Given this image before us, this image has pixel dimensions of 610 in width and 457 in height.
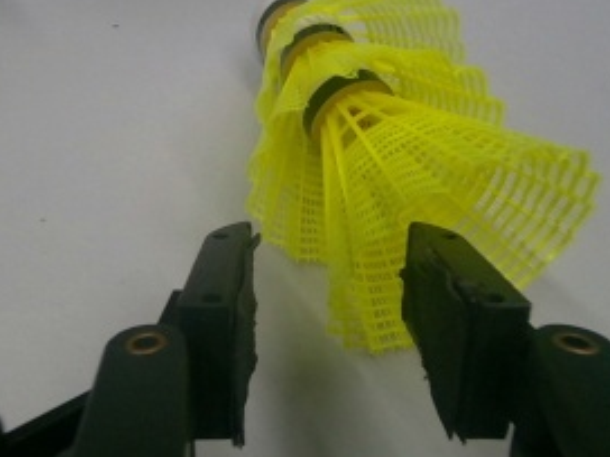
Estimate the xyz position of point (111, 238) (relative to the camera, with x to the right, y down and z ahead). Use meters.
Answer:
(-0.056, 0.003, 0.139)

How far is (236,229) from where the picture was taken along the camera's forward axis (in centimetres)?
9.6

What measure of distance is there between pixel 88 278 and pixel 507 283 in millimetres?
106

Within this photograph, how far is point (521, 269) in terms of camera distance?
5.52 inches

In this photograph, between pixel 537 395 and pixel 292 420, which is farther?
pixel 292 420

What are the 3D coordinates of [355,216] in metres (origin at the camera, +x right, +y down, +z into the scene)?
(0.009, -0.002, 0.088)

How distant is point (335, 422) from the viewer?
116 millimetres

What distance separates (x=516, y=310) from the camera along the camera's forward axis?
0.069 metres

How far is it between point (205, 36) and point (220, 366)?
0.536 ft

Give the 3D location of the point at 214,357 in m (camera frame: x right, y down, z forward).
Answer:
(-0.013, 0.019, 0.070)

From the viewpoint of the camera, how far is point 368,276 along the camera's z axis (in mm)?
98

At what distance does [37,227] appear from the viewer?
138mm

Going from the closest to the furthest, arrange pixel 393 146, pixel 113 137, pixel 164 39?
pixel 393 146, pixel 113 137, pixel 164 39

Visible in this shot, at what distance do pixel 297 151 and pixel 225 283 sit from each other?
0.041m

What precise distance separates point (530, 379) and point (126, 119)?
14.8 cm

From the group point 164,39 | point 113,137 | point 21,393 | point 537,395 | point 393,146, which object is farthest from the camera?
point 164,39

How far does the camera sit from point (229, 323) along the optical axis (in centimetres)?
7.0

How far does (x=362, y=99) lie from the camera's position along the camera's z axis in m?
0.096

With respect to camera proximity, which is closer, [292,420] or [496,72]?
[292,420]

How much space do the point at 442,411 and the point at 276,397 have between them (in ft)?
0.162

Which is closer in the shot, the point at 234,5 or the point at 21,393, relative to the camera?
the point at 21,393

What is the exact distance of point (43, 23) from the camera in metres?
0.194

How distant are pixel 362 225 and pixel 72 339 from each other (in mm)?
81
